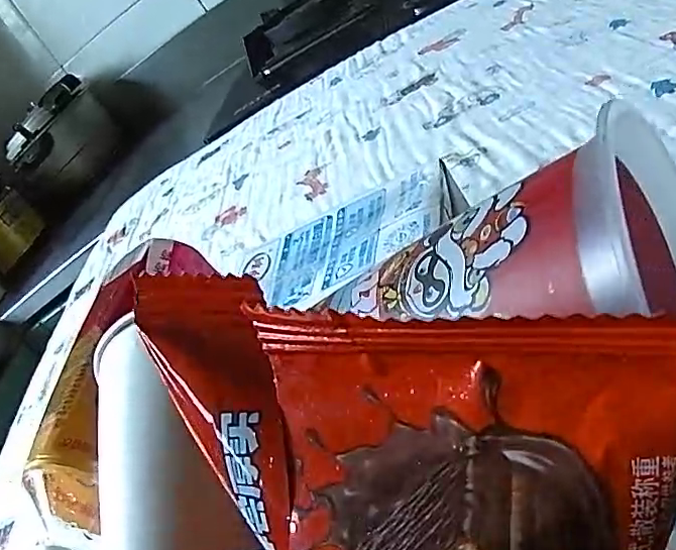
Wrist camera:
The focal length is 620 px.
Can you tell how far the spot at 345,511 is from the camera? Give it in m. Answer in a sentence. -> From the viewpoint of this photo, the spot at 345,511 is 0.083 meters away.
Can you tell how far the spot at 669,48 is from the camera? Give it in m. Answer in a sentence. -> From the viewpoint of this photo, the spot at 669,48 is 0.298 meters away.
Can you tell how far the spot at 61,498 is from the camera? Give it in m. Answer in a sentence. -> From the viewpoint of this photo, the spot at 61,498 is 0.229 meters away.
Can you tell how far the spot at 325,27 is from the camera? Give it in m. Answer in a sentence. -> From the viewpoint of this photo, the spot at 325,27 is 0.847 meters away.
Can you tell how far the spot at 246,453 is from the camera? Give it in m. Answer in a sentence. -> From the viewpoint of this photo, the spot at 246,453 is 0.093 meters away.
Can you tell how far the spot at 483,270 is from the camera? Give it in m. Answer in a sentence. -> From the viewpoint of this photo, the spot at 483,270 is 0.130 meters away.
